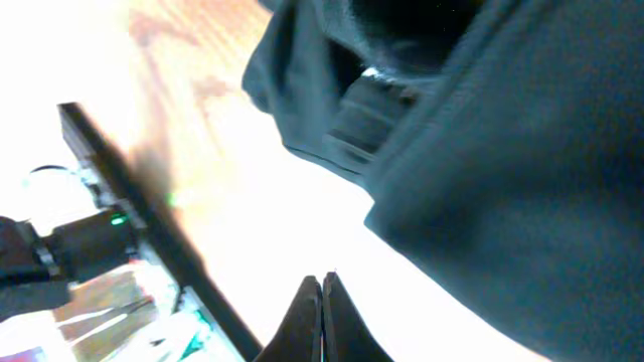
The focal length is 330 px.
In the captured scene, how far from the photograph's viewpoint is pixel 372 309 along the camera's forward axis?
7.88 inches

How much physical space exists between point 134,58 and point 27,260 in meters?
0.204

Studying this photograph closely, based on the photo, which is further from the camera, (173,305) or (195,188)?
(173,305)

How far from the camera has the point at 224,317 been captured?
12.28 inches

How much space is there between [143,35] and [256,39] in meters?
0.140

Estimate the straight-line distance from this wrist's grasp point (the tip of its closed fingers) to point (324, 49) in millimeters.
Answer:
91

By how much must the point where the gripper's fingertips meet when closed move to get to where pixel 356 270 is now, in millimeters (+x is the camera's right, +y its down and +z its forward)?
(23, 21, 105)

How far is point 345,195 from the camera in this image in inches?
7.41

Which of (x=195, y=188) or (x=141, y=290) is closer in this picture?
(x=195, y=188)

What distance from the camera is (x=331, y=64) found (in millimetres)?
128

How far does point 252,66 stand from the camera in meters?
0.143

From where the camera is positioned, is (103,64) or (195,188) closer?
(195,188)

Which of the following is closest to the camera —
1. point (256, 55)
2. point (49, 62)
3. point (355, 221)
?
point (256, 55)

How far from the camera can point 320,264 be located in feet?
0.716

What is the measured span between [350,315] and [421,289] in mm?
121

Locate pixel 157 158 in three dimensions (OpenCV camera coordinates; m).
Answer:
(-0.159, -0.021, 0.321)

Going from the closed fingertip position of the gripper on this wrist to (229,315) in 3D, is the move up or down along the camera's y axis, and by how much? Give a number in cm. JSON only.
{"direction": "down", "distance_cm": 9.6}

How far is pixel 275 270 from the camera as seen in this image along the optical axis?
25.2 cm

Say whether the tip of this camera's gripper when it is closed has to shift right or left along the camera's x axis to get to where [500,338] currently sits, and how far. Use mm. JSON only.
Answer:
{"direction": "right", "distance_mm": 87}

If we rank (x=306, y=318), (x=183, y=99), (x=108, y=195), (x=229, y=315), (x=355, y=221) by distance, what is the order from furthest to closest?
(x=108, y=195) > (x=229, y=315) > (x=183, y=99) > (x=355, y=221) > (x=306, y=318)

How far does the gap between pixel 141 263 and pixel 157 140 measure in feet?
0.462

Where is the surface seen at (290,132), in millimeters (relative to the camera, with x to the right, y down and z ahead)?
(-13, -22, 150)

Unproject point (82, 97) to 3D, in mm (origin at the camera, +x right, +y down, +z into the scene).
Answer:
(-293, -102, 400)

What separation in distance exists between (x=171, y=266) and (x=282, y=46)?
27.2 cm

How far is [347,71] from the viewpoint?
0.128 metres

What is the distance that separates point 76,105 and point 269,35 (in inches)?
16.14

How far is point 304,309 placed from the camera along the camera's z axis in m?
0.070
